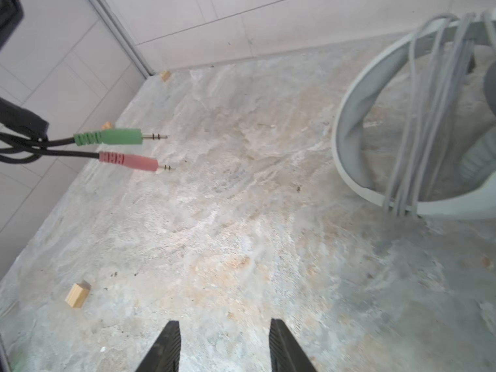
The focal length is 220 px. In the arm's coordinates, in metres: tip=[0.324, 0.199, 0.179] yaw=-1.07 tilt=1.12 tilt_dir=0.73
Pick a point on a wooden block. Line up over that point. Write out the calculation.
Wooden block: at (79, 291)
Going straight down, the gripper lands at: (292, 352)
Gap right in the picture ≈ -0.338 m
Gap up in the picture ≈ 0.094 m
Picture right, in the arm's axes = (cos(yaw), sin(yaw)) = (cos(-1.07), sin(-1.07)) = (0.480, -0.877)
Picture up, in the arm's axes = (-sin(yaw), cos(yaw)) = (0.877, 0.480)
Move = gap right * picture right + gap up * picture up = -0.338 * (0.480, -0.877) + 0.094 * (0.877, 0.480) = (-0.080, 0.342) m
Target = tip + move = (0.324, 0.199) + (-0.080, 0.342) = (0.244, 0.541) m
Length of the move = sqrt((-0.080)^2 + 0.342^2) = 0.351 m
Lined up already (within 0.02 m)? 0.351 >= 0.02, so no
